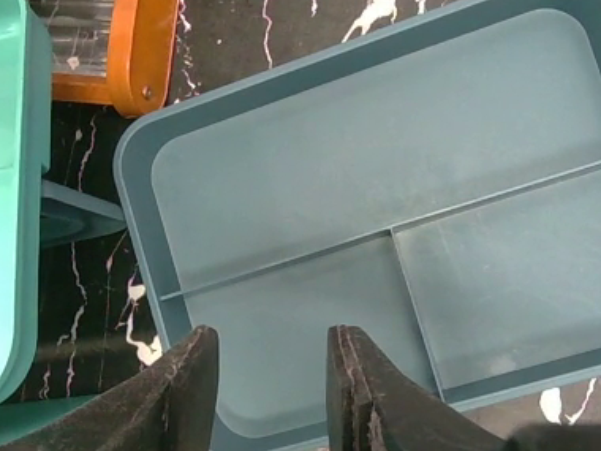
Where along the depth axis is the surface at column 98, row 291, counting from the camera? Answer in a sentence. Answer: Looking through the camera, the surface at column 98, row 291 is about 30.1 cm away.
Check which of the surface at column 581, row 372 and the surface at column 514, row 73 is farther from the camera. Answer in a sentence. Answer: When the surface at column 581, row 372 and the surface at column 514, row 73 are compared by camera distance, the farther is the surface at column 514, row 73.
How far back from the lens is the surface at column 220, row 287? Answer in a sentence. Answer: Along the camera's viewing axis, the surface at column 220, row 287 is 28.8 cm out.
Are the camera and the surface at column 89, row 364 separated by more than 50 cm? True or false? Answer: False.
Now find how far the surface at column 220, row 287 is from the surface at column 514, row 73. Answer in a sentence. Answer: Taking depth into account, the surface at column 514, row 73 and the surface at column 220, row 287 are 16.0 cm apart.
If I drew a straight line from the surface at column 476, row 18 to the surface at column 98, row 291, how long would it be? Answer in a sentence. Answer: From the surface at column 476, row 18 to the surface at column 98, row 291 it is 21.2 cm.
